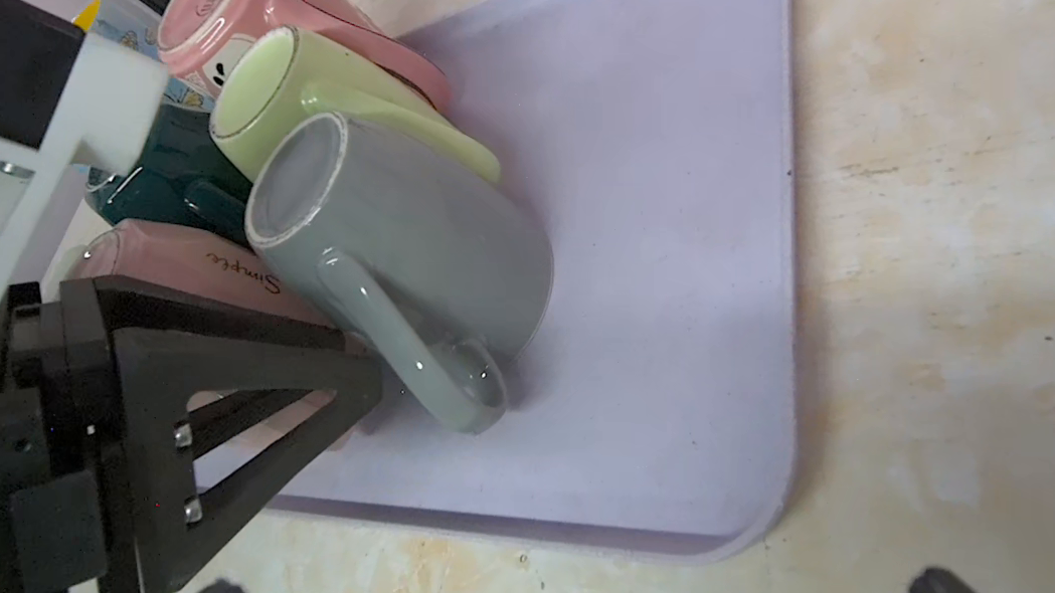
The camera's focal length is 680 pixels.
### Which object has the greater depth, the grey ceramic mug or the tray?
the tray

### How much is the width of the grey ceramic mug?
around 7.4 cm

### Check the length of the grey ceramic mug.
around 12.0 cm

### Quick check: how far is the grey ceramic mug @ column 384, row 232 from the tray @ column 619, row 68?
around 14.8 cm

